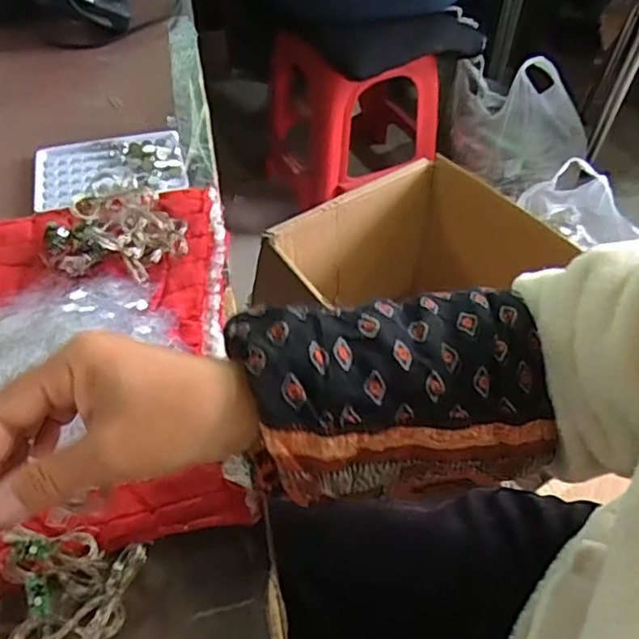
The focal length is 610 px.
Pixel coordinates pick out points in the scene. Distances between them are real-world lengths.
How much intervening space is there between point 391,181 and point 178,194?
0.420 meters

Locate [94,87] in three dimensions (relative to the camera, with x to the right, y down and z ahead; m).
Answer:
(-0.244, -0.251, 0.665)

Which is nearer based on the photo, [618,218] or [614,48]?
[618,218]

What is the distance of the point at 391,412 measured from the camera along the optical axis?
0.294 metres

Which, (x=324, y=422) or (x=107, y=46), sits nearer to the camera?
(x=324, y=422)

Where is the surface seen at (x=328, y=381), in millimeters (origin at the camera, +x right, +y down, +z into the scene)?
(4, 28, 282)

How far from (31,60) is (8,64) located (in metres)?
0.026

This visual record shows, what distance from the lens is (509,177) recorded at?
1584 mm

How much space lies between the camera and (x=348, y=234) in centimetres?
91.7

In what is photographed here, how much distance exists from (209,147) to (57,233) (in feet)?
0.587

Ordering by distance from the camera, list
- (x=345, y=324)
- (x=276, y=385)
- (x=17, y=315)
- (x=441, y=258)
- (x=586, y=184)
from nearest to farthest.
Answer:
(x=276, y=385) → (x=345, y=324) → (x=17, y=315) → (x=441, y=258) → (x=586, y=184)

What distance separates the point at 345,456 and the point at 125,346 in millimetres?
113

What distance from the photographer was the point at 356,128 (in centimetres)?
176.7

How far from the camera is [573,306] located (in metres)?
0.315

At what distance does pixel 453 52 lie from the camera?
1404 millimetres

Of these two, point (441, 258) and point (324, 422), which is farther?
point (441, 258)

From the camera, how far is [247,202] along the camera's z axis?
1.661m

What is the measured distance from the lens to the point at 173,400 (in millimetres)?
266

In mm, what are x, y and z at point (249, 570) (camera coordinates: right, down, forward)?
(-38, 137, 335)

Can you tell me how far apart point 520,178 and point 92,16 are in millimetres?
1164

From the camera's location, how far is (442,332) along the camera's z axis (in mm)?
322

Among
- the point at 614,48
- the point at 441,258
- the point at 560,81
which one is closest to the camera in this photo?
the point at 441,258

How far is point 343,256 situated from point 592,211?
1.895 ft
